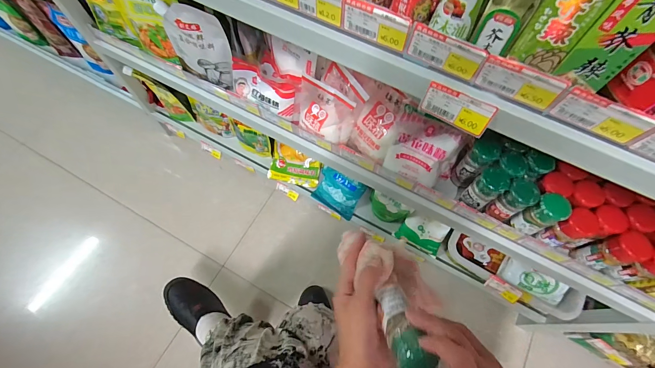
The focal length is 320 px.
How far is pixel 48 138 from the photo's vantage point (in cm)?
112.6

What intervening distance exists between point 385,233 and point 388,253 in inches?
18.98

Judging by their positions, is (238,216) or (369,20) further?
(238,216)

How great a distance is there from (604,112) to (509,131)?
2.89 inches

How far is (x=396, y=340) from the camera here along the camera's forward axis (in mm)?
302

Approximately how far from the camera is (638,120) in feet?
0.86

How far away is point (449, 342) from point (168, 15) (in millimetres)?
606

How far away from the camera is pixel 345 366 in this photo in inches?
11.91

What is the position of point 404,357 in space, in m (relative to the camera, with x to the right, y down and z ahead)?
(0.069, 0.154, 0.285)

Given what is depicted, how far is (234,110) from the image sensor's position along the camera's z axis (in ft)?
2.10

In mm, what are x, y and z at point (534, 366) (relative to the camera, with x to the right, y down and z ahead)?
(521, 460, 808)

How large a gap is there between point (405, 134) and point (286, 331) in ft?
1.10

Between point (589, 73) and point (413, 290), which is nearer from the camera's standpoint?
point (589, 73)

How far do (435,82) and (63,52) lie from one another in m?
1.24

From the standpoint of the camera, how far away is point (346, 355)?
12.09 inches

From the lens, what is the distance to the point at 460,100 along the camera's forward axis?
32.1 cm

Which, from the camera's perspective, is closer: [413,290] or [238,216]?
[413,290]

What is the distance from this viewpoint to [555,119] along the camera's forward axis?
300 mm

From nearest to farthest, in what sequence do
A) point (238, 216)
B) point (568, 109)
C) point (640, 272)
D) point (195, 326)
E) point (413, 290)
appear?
point (568, 109) < point (413, 290) < point (640, 272) < point (195, 326) < point (238, 216)

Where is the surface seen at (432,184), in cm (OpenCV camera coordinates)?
(17.5, 0.1, 53.2)

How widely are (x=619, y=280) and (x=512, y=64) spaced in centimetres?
41.6

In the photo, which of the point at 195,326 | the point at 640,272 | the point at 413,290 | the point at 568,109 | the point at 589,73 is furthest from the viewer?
the point at 195,326

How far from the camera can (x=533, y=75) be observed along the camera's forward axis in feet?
0.90
